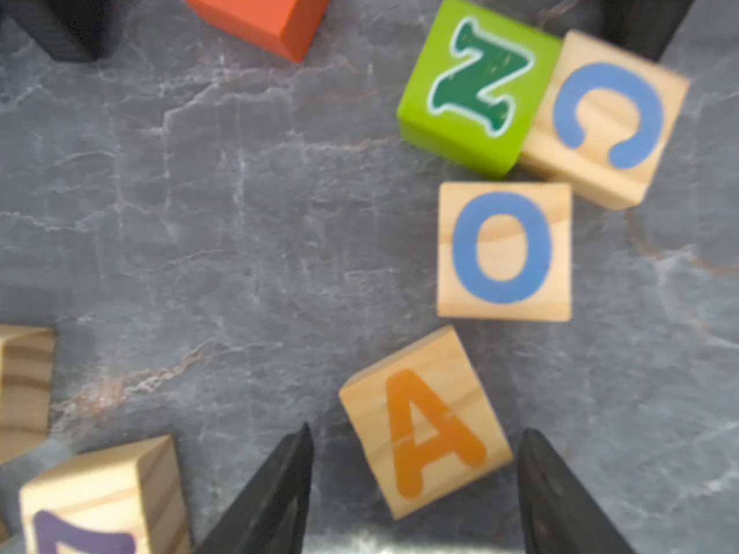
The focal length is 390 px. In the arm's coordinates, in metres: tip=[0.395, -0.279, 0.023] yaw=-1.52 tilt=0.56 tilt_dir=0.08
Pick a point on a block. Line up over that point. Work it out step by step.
Block: pixel (424, 422)
Where the gripper would land: (403, 455)
Offset right in the picture ≈ 0.005 m
Offset up in the picture ≈ 0.009 m
Picture right, in the arm's axes = (cos(yaw), sin(yaw)) = (cos(-1.52), sin(-1.52)) = (0.051, -0.999)
Picture up, in the arm's axes = (-sin(yaw), cos(yaw)) = (0.999, 0.051)
Move = offset right * picture right + offset up * picture up = 0.005 * (0.051, -0.999) + 0.009 * (0.999, 0.051) = (0.009, -0.005) m
New position = tip + move = (0.395, -0.279) + (0.009, -0.005) = (0.404, -0.284) m
Length of the move = sqrt(0.009^2 + (-0.005)^2) = 0.010 m
Lined up to begin with (within 0.02 m)? 0.010 < 0.02, so yes
